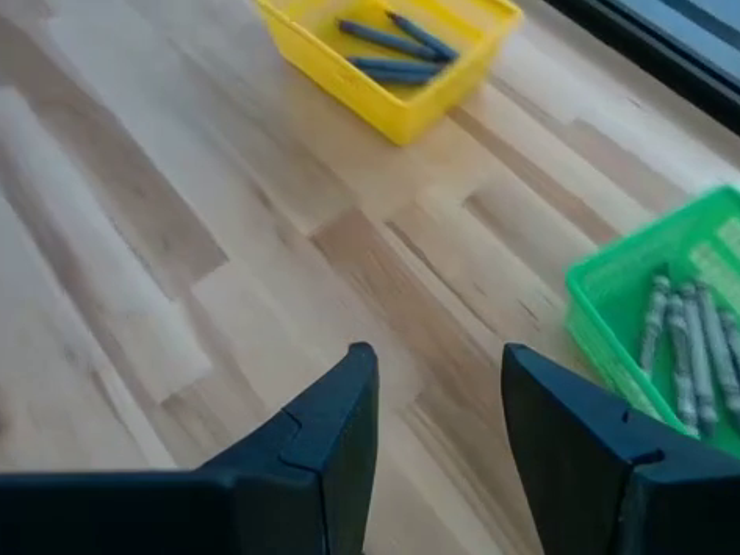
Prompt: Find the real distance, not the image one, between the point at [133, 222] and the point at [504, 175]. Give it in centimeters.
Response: 24.3cm

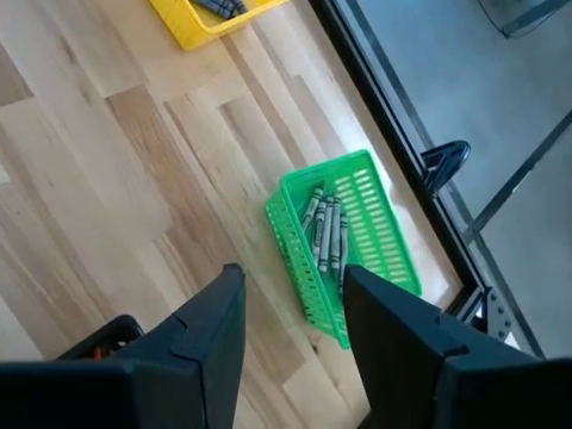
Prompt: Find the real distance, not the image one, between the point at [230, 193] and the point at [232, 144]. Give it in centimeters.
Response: 4.8cm

